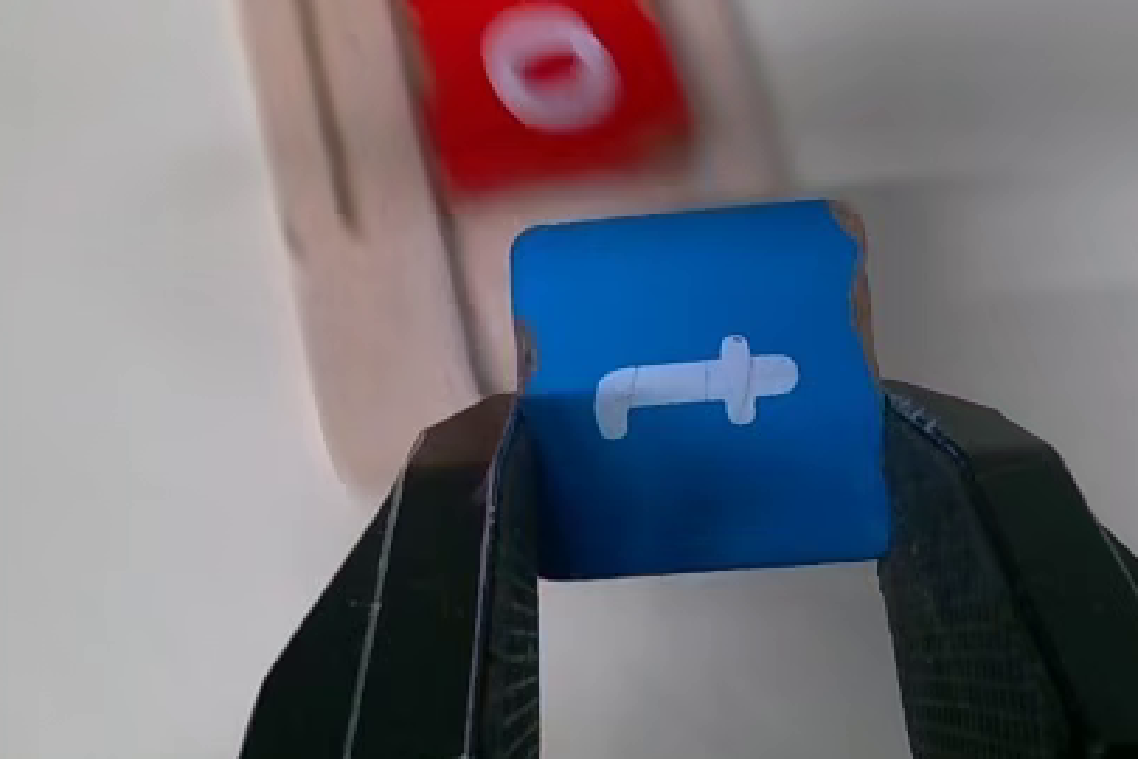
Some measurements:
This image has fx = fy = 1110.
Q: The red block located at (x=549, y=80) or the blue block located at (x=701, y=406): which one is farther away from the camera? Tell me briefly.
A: Probably the red block.
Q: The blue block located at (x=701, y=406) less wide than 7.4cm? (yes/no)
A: Yes.
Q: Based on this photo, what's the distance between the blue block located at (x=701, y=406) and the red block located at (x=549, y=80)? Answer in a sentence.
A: I'd say 6.5cm.
